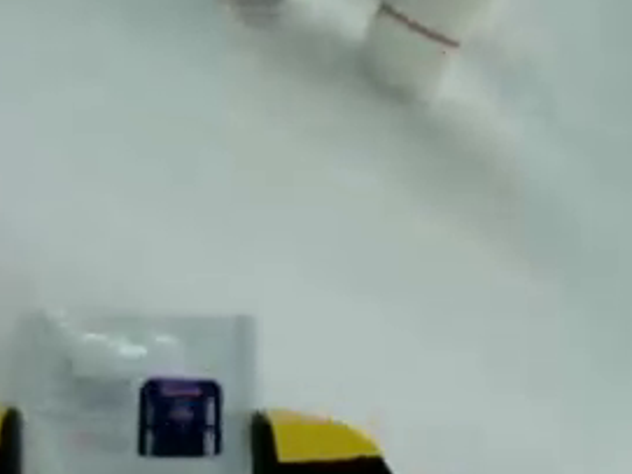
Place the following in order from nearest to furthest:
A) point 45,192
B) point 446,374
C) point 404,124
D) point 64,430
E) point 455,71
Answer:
1. point 64,430
2. point 45,192
3. point 446,374
4. point 404,124
5. point 455,71

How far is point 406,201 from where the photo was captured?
0.642ft

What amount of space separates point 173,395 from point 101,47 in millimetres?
139

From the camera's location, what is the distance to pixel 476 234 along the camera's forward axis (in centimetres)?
20.3

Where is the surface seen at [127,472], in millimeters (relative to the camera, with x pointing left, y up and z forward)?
(47, -66, 119)

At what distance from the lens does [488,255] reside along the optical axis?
200mm

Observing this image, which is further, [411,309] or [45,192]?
[411,309]

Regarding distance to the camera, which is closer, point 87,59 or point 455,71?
point 87,59

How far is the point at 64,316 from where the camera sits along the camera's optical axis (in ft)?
0.427

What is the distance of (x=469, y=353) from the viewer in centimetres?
17.7

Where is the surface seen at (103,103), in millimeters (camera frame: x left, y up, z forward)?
(76, 49, 165)

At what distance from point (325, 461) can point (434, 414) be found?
0.084m

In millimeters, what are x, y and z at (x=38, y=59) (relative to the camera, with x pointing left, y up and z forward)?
(107, 72, 165)

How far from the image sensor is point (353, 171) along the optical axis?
0.631 ft

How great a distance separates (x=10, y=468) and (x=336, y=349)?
10.7 centimetres

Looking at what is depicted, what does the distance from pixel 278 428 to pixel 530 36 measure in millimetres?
315

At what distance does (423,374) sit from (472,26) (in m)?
0.141

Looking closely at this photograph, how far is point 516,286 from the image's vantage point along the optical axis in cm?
19.9

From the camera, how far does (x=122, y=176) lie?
15.7 cm

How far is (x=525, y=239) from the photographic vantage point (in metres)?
0.213

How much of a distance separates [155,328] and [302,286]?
5.0 cm

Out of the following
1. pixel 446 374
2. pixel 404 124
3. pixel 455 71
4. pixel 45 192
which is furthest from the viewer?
pixel 455 71

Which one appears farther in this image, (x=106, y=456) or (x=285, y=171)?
(x=285, y=171)
